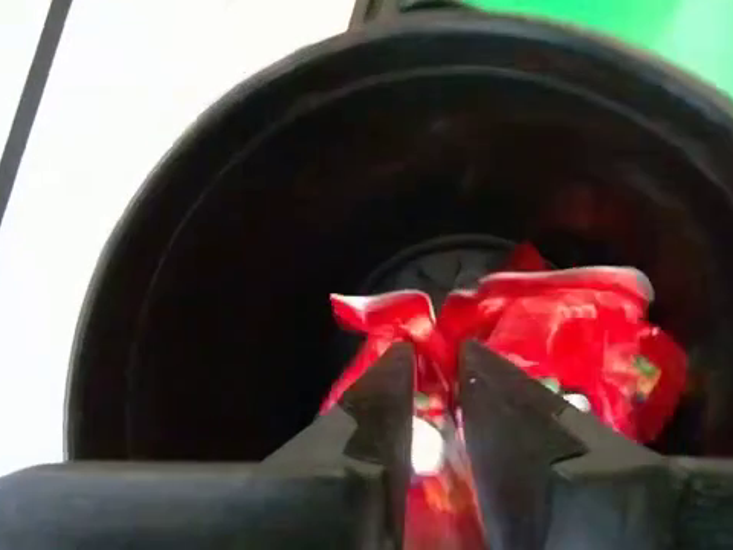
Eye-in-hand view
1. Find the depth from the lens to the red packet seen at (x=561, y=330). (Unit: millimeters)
117 millimeters
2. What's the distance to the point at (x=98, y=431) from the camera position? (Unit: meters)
0.105 meters
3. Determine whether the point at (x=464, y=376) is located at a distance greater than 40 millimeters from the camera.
yes
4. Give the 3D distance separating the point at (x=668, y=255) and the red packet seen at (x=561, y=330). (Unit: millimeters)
30 millimeters
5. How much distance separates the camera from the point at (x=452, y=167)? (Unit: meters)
0.131 meters
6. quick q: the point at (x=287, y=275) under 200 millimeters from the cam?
yes
